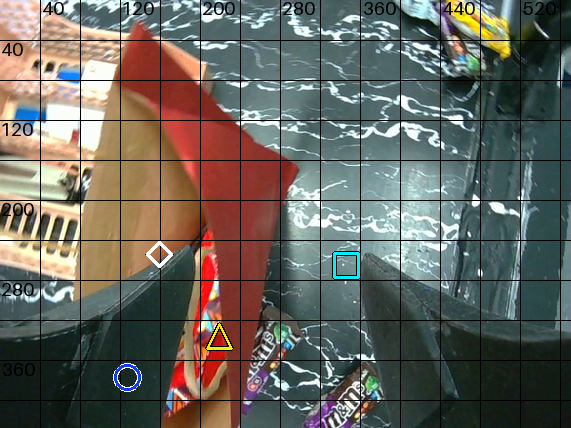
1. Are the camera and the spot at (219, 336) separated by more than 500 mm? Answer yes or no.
No.
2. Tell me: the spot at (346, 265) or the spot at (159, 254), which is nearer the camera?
The spot at (159, 254).
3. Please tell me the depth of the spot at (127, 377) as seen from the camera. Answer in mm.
About 86 mm.
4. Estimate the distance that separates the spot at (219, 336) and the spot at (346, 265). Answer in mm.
About 241 mm.
